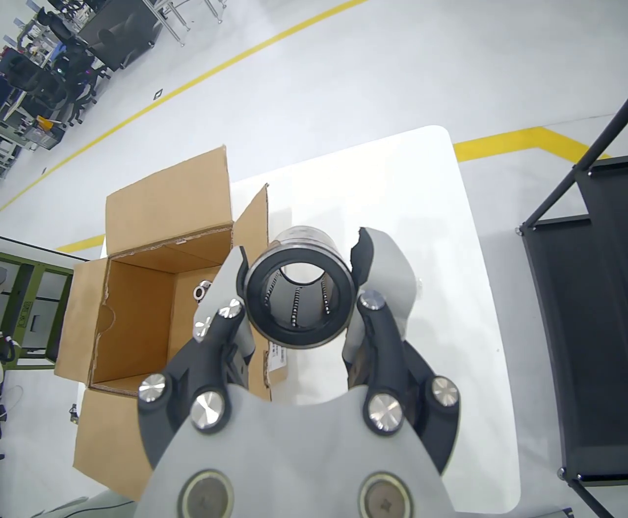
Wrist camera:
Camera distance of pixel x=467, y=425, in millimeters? ~294 millimeters.
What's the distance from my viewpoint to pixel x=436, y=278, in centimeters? ~35.0 centimeters.
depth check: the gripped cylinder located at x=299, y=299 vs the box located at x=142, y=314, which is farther The box.
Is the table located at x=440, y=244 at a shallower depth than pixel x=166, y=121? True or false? True.
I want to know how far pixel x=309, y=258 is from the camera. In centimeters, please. ~10.1 centimeters.
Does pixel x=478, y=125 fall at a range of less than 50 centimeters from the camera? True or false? False.
